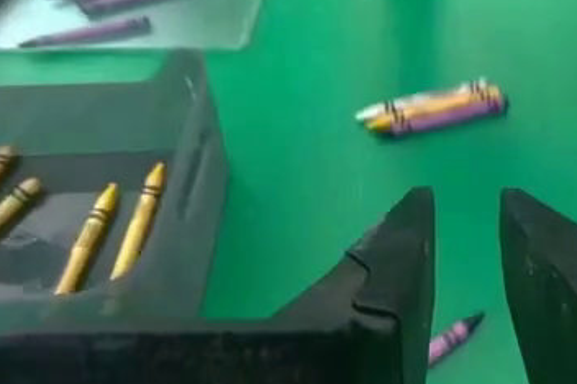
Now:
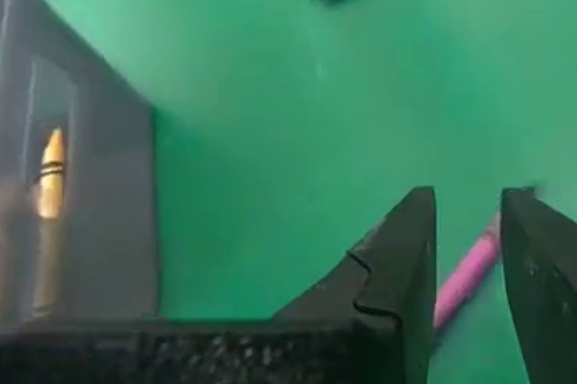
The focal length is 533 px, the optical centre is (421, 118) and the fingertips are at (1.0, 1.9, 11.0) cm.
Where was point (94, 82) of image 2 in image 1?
[204, 140]
